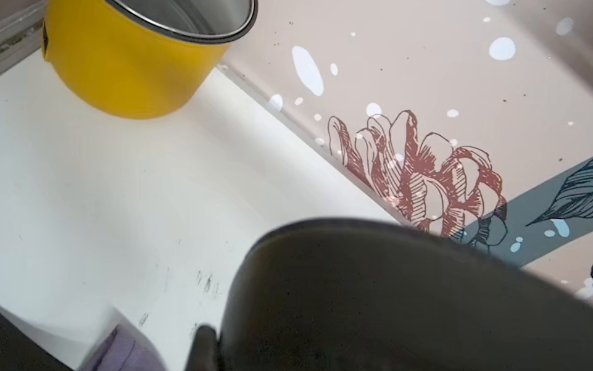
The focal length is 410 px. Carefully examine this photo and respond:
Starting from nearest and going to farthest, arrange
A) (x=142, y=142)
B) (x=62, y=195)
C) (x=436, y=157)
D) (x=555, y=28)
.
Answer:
(x=62, y=195) → (x=142, y=142) → (x=555, y=28) → (x=436, y=157)

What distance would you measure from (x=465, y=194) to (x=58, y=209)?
469 mm

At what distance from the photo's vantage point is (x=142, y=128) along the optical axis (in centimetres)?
36.8

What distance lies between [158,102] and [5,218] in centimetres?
14.8

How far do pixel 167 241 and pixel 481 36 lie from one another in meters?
0.357

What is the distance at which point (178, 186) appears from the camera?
1.204 ft

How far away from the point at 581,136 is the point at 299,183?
294 mm

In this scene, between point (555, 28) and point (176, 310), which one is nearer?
point (176, 310)

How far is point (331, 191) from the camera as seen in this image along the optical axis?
49.8cm

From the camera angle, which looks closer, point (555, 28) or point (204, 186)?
point (204, 186)

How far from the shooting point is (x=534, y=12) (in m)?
0.417

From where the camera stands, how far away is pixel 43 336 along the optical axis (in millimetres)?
256

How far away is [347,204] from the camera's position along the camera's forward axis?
1.664 feet

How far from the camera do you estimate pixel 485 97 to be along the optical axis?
48.2 centimetres

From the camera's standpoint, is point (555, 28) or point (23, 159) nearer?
point (23, 159)

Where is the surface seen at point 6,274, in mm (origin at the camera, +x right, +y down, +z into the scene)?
(-188, 55, 254)

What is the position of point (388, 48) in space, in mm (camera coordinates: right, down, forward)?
(99, -143, 465)

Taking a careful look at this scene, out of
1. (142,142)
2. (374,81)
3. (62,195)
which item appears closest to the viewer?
(62,195)

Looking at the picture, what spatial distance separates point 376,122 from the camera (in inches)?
20.76

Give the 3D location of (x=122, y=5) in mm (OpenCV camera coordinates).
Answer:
(-117, -114, 253)

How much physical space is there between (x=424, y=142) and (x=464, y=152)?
0.044 m

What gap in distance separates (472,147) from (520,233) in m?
0.134

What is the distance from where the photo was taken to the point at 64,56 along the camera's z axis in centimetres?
30.4
